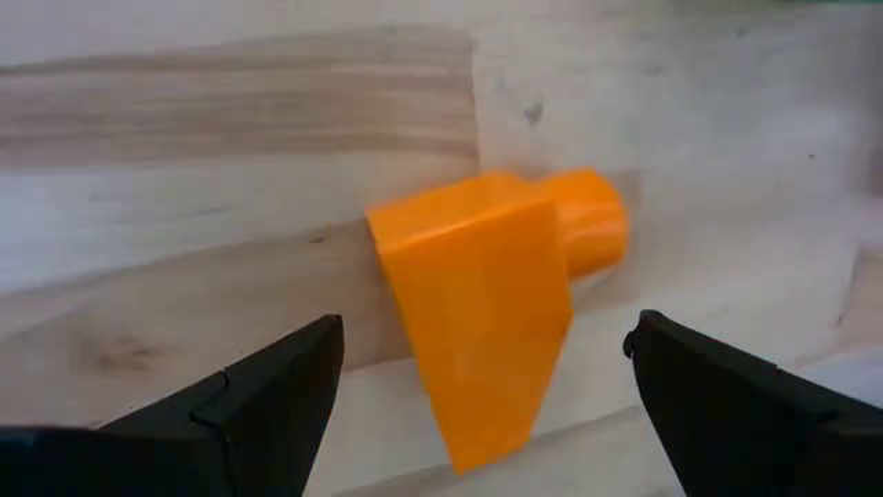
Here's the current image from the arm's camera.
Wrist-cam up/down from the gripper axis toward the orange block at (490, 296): up
